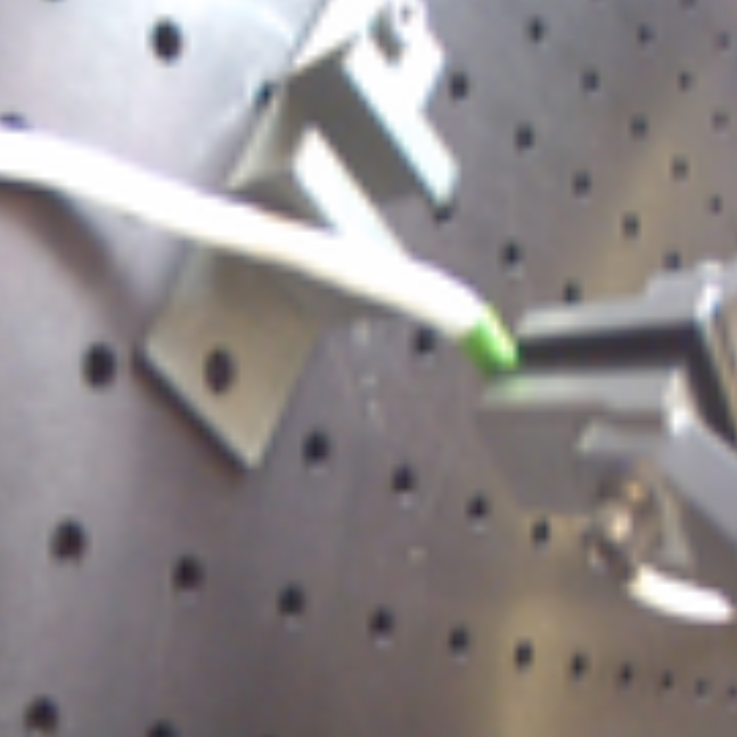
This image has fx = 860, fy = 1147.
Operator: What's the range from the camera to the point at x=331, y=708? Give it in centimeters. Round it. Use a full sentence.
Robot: The distance from the camera to the point at x=331, y=708 is 18 cm.
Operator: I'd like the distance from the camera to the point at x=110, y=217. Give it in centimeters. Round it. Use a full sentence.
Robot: The distance between the lens and the point at x=110, y=217 is 15 cm.
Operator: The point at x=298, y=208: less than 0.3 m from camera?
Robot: Yes
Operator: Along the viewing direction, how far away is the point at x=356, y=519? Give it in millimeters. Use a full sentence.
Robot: From the viewpoint of this photo, the point at x=356, y=519 is 181 mm away.
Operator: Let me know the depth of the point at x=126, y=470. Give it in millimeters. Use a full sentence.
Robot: The distance between the lens and the point at x=126, y=470 is 150 mm.
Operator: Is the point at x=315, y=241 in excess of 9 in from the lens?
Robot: No
